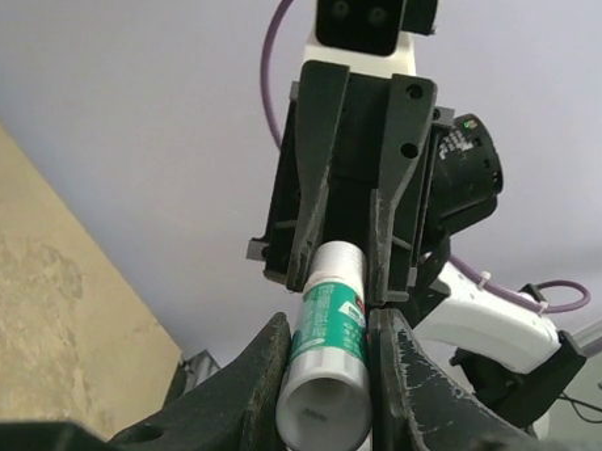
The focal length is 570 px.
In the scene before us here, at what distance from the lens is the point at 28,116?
0.76m

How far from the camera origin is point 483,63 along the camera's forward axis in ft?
2.38

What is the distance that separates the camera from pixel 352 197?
25.5cm

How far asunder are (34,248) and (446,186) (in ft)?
1.65

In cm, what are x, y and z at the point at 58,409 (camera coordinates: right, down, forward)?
(-22.6, 17.4, 56.0)

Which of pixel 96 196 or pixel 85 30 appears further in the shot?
pixel 96 196

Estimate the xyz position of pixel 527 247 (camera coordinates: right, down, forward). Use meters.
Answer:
(0.341, 0.033, 0.812)

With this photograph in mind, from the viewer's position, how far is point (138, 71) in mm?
748

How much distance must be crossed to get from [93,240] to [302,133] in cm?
61.3

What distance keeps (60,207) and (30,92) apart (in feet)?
0.50

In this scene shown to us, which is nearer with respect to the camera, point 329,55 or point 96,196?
point 329,55

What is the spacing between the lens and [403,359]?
0.10 meters

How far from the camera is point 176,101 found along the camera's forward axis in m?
0.76

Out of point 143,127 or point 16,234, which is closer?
point 16,234

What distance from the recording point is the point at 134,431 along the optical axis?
2.96 inches

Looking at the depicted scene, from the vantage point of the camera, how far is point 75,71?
749 millimetres

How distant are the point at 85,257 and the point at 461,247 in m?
0.51

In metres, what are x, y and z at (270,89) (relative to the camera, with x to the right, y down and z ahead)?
(-0.037, -0.179, 0.755)

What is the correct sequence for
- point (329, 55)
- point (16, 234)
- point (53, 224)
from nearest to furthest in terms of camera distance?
1. point (329, 55)
2. point (16, 234)
3. point (53, 224)

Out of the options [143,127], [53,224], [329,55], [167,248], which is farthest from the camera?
[167,248]

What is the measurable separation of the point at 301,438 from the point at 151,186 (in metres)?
0.72

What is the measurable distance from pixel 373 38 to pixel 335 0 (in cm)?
2.6

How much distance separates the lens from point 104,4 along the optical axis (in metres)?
0.72
